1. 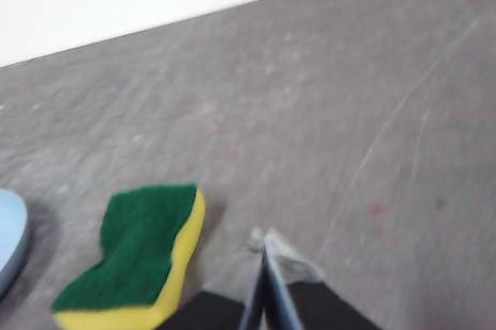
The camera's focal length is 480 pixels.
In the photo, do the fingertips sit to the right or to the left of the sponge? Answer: Right.
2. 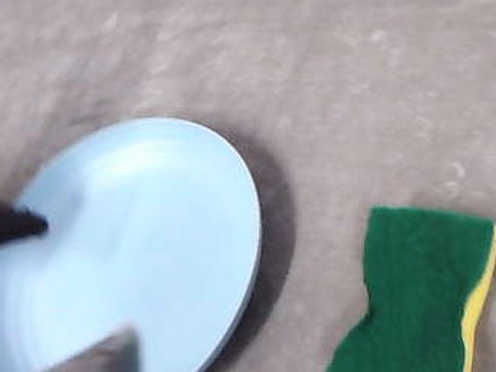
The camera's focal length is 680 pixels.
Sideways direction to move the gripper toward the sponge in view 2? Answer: Right.
